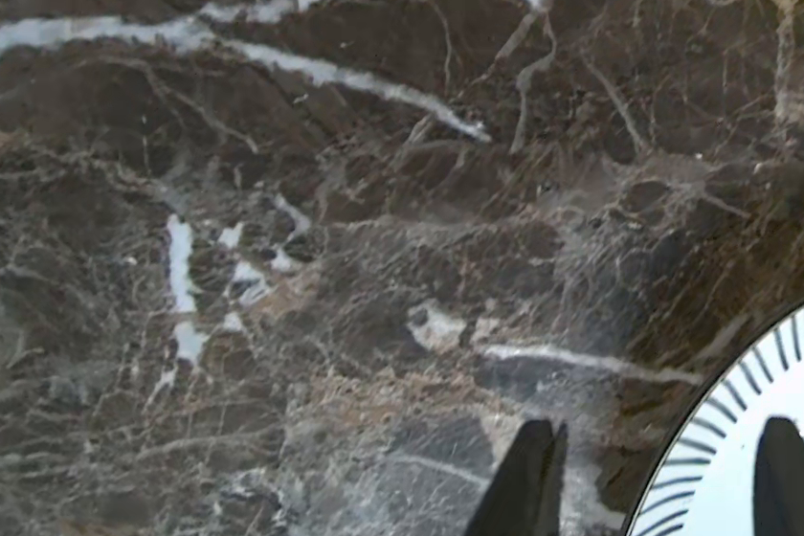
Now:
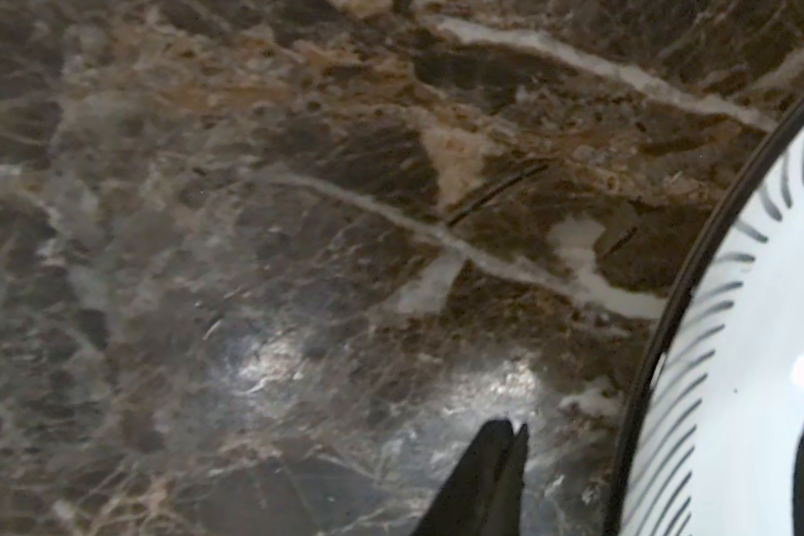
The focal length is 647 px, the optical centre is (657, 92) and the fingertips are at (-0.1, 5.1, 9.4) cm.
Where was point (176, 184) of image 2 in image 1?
[344, 469]
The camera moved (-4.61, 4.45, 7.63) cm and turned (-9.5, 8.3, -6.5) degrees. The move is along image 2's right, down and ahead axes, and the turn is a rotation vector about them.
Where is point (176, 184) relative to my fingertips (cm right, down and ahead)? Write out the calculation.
Match in image 1: (344, 469)
Lens distortion: small, but non-square pixels can throw off triangulation
Estimated depth ≈ 11.0 cm
Right of the camera = (x - centre x) × depth / focal length = (176 - 657) × 11.0 / 647 = -8.2 cm
Down from the camera = (y - centre y) × depth / focal length = (184 - 92) × 11.0 / 647 = 1.6 cm
From the fingertips = (right, down, depth) - fingertips = (-8.2, 1.6, 11.0) - (-0.1, 5.1, 9.4) = (-8.1, -3.5, 1.6) cm
If I closed now, would that point be between the fingertips? no
